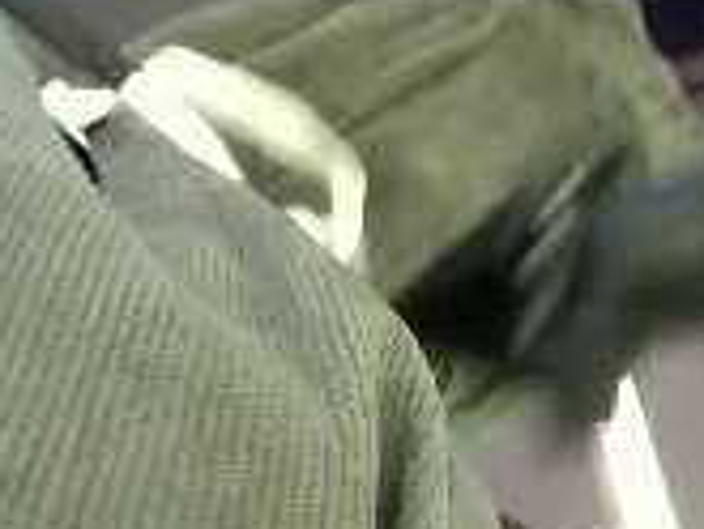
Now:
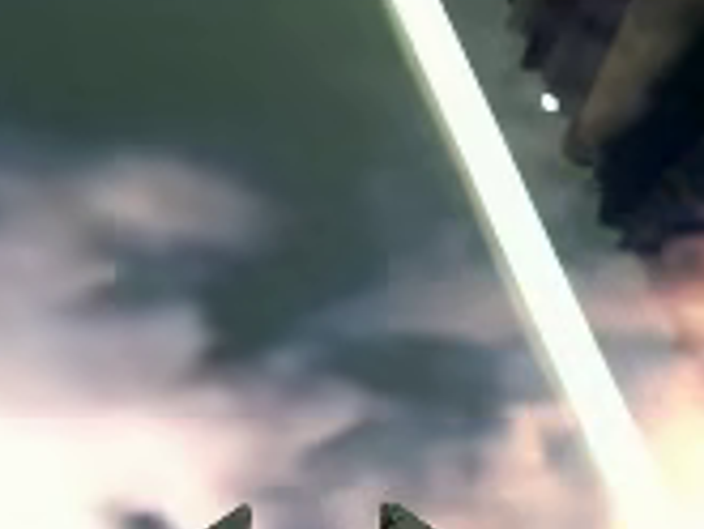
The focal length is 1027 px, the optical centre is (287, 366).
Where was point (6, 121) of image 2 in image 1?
out of view
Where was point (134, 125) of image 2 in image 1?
out of view
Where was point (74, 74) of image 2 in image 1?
out of view
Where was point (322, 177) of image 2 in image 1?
out of view
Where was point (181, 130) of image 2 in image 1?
out of view
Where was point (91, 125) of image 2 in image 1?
out of view
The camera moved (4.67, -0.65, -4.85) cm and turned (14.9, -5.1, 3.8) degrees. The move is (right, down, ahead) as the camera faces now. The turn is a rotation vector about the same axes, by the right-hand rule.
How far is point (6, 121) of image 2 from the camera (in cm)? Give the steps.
Same point in image 1: out of view, so can't triangulate
Depth by eye ≈ 54.8 cm
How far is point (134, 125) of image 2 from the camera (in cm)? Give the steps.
Same point in image 1: out of view, so can't triangulate
Depth by eye ≈ 57.3 cm
